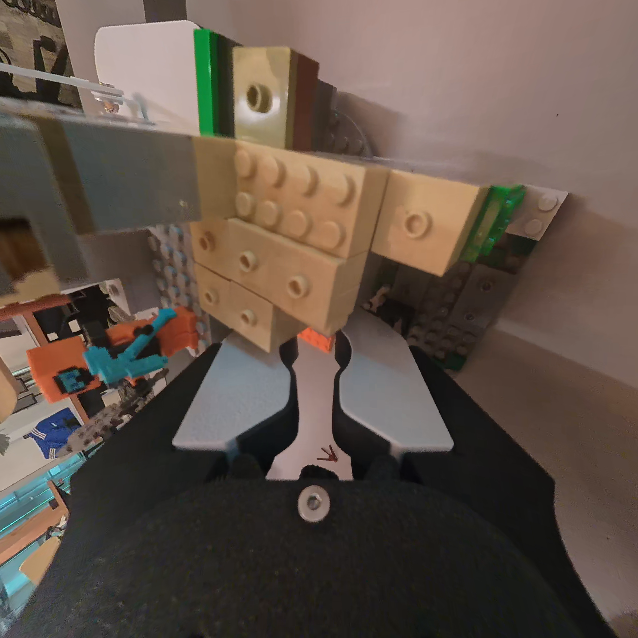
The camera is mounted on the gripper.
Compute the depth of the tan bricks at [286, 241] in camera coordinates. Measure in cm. 5.6 cm
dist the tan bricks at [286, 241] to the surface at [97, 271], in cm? 6.9 cm
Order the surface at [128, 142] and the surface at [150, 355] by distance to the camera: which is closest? The surface at [128, 142]
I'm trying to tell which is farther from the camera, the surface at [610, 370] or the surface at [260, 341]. The surface at [610, 370]
